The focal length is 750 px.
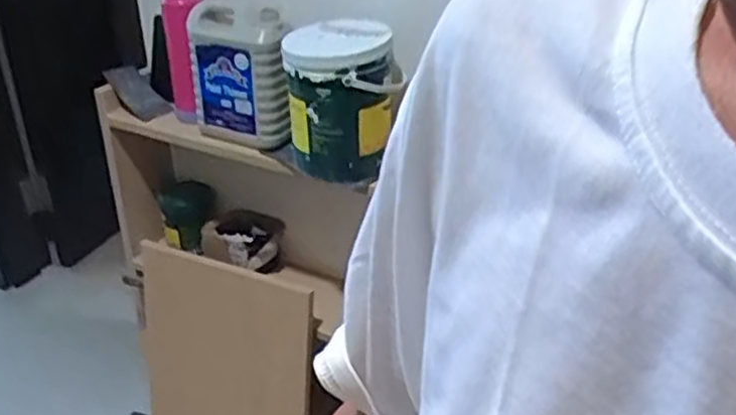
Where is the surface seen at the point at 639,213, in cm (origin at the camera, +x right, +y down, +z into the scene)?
(7.2, 0.1, 19.8)

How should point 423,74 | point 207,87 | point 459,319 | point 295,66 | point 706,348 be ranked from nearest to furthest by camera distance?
1. point 706,348
2. point 459,319
3. point 423,74
4. point 295,66
5. point 207,87

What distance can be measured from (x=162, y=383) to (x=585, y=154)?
1339 mm

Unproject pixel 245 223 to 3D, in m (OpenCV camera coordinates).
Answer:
(-0.245, 0.031, 1.495)

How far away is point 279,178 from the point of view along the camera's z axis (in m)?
1.295

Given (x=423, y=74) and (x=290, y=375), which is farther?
(x=290, y=375)

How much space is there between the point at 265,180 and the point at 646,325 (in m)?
1.171

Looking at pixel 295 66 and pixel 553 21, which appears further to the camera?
pixel 295 66

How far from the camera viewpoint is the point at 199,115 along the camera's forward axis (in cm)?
128.8

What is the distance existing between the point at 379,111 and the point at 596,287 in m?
0.939

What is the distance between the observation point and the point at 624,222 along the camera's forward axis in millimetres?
202

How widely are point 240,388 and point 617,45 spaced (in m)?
1.388

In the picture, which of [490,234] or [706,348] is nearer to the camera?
[706,348]

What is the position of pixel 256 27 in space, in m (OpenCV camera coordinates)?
(-0.177, -0.284, 1.183)

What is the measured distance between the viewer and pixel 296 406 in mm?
1541

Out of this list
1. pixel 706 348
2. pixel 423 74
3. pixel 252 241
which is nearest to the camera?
pixel 706 348

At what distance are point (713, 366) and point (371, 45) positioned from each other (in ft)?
3.071

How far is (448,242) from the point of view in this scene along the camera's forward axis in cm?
26.8

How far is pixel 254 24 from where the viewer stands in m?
1.181

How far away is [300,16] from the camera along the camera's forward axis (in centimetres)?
119.8

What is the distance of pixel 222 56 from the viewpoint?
118.7 centimetres

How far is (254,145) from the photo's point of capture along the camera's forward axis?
126.5cm

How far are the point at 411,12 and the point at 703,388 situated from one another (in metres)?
1.204
